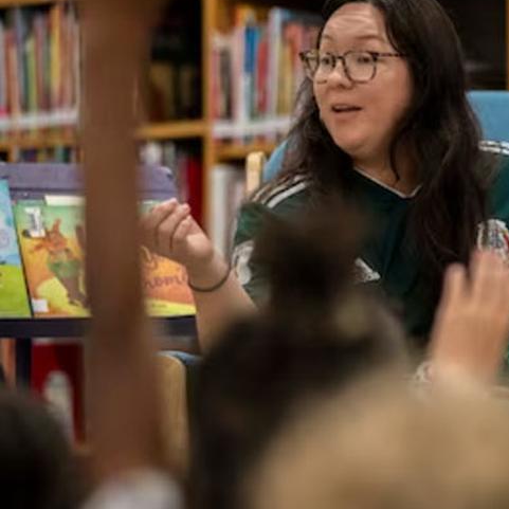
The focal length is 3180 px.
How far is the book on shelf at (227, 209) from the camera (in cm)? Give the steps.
Endpoints: (230, 164), (220, 252)
Actual span ≈ 24.8 cm
Span in pixels = sqrt((230 - 220)^2 + (252 - 164)^2) = 89 px
Depth = focal length * actual span / span in pixels = 3180 * 24.8 / 89 = 886.1 cm
